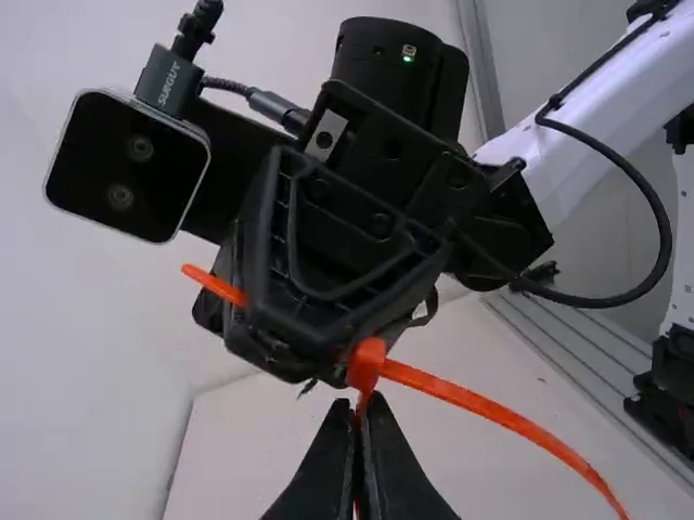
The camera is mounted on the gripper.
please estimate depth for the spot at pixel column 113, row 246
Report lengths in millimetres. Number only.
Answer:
807
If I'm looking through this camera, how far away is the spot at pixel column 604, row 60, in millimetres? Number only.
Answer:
282
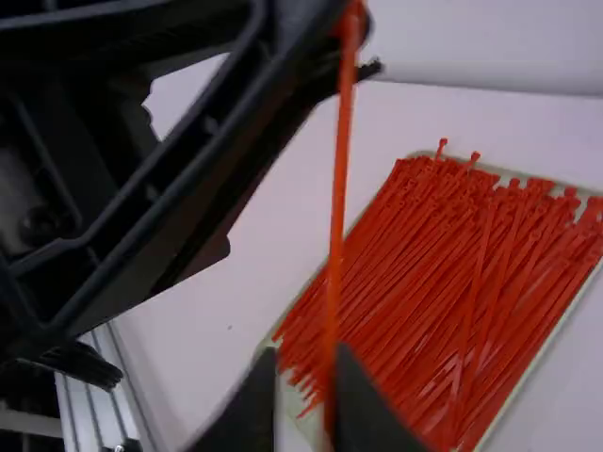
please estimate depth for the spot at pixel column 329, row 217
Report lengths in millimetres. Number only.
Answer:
554
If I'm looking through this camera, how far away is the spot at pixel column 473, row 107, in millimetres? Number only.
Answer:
517
